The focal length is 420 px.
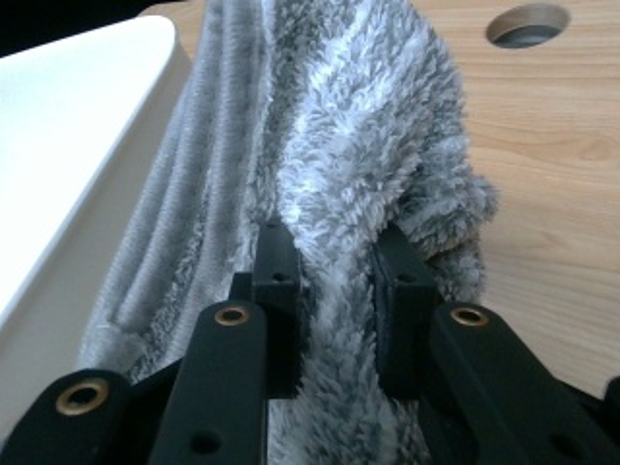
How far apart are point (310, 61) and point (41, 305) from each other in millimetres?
119

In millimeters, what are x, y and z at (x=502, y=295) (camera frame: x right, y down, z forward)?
(87, 29, 196)

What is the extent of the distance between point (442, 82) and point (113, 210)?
12.2 cm

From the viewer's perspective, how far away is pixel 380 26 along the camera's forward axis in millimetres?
98

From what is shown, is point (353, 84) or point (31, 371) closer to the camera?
point (353, 84)

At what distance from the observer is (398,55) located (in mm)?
97

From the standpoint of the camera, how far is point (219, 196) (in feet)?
0.331

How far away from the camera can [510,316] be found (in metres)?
0.190

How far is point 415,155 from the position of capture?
0.317ft

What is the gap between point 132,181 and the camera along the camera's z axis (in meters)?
0.159

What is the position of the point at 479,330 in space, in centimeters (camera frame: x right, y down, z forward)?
(2.7, 1.6, 6.9)

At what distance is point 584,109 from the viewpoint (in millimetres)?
239

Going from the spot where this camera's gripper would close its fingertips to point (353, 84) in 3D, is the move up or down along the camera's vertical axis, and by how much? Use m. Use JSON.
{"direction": "up", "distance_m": 0.041}

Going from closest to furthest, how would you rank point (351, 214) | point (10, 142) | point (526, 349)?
1. point (526, 349)
2. point (351, 214)
3. point (10, 142)

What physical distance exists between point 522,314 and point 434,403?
138 millimetres

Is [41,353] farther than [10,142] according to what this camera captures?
No

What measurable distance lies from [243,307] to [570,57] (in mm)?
283

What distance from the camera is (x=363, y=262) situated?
0.087 m

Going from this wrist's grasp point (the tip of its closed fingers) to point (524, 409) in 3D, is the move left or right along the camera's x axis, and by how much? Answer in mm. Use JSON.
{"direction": "right", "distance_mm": 24}

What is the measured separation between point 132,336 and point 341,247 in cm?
5.6

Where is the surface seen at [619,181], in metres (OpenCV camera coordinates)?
(0.147, -0.024, 0.208)

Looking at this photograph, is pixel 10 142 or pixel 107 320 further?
pixel 10 142

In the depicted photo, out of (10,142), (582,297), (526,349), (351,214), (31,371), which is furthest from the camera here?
(10,142)

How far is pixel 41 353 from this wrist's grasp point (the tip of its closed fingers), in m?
0.104

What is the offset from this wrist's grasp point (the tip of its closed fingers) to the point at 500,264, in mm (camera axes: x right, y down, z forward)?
(88, 9, 92)

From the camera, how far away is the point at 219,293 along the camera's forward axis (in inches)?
3.80
